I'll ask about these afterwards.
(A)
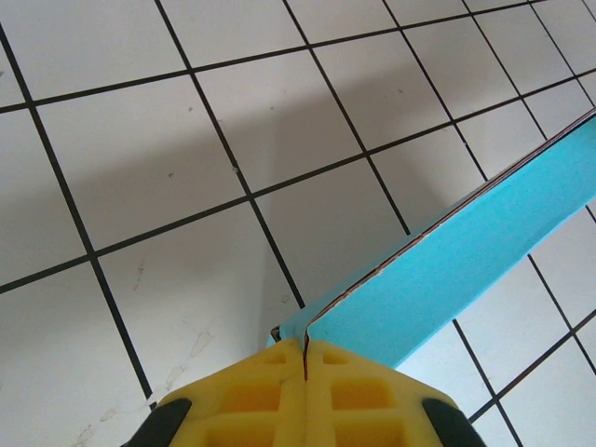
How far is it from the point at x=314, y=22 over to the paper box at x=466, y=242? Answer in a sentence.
That's roughly 25.6 cm.
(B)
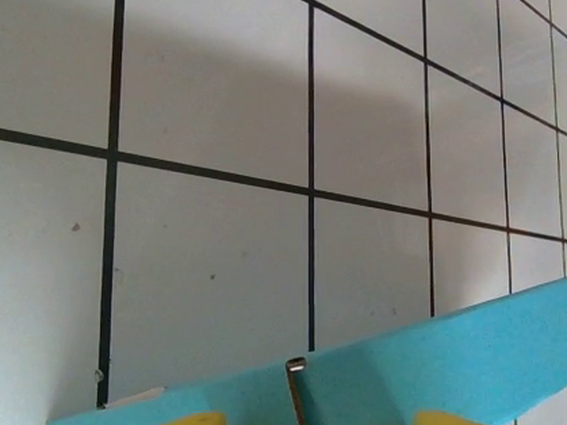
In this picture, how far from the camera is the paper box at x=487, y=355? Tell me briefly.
Estimated at 11.6 cm.
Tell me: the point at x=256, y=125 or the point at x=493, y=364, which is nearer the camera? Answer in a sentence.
It's the point at x=493, y=364.
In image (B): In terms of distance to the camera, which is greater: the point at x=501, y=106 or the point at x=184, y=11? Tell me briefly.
The point at x=501, y=106, I'd say.
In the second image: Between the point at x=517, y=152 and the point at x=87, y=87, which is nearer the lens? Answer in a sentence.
It looks like the point at x=87, y=87 is nearer.
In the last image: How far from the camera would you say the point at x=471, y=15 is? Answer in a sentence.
That's 39.1 cm.
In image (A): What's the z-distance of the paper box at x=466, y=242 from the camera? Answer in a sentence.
The camera is 12.2 cm from the paper box at x=466, y=242.
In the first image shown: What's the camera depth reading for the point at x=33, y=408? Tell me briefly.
About 17.9 cm from the camera.
